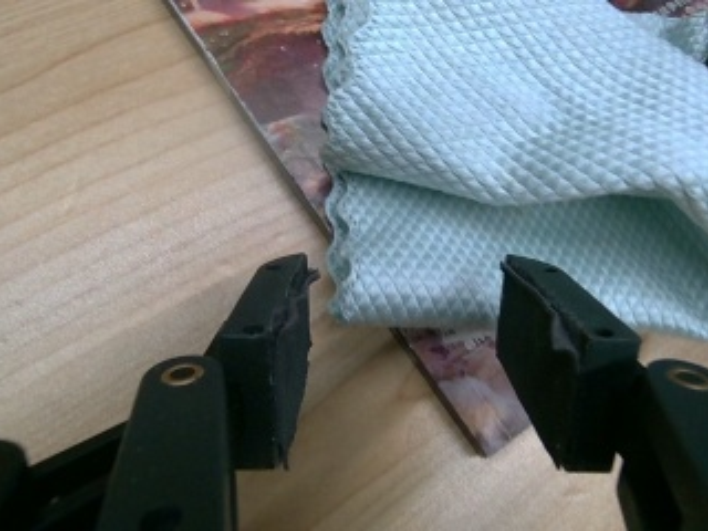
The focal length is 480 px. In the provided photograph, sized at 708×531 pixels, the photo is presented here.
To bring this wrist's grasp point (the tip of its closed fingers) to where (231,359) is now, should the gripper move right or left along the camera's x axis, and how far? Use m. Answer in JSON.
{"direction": "left", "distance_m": 0.029}

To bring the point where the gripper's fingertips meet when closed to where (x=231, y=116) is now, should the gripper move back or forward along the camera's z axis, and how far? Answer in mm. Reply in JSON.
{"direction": "forward", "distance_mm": 20}

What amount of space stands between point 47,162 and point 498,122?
117 mm

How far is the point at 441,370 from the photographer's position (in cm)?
12.0

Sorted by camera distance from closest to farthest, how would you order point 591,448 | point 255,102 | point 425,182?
point 591,448, point 425,182, point 255,102

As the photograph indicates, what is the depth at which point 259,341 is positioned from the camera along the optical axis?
6.8 centimetres

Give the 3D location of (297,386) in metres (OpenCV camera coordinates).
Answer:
(-0.010, 0.021, 0.085)

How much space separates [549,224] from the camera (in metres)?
0.12

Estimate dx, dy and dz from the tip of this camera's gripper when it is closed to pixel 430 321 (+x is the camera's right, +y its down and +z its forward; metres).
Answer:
(0.007, 0.007, 0.005)

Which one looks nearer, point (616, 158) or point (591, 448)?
point (591, 448)

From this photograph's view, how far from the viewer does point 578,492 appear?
118mm

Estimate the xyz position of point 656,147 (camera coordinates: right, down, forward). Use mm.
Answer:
(74, -29, 116)

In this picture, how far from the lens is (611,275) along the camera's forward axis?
12.2 centimetres

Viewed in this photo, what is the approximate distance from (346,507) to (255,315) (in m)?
0.06

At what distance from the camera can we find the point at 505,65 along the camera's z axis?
0.457ft

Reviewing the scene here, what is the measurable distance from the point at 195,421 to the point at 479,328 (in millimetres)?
81

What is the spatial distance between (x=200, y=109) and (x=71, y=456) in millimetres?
98

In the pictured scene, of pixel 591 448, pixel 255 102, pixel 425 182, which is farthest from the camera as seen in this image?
pixel 255 102

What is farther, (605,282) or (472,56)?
(472,56)

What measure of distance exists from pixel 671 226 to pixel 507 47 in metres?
0.07

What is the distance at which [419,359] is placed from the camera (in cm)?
12.1

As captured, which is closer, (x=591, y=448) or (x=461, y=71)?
(x=591, y=448)

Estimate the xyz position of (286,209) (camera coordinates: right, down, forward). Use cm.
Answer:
(-1.8, -1.5, 12.7)

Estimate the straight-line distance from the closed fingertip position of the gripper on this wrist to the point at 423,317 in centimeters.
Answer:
0.9

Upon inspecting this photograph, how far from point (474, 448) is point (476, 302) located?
3.9 centimetres

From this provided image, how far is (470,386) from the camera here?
12.1 cm

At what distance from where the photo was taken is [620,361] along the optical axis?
6.5 centimetres
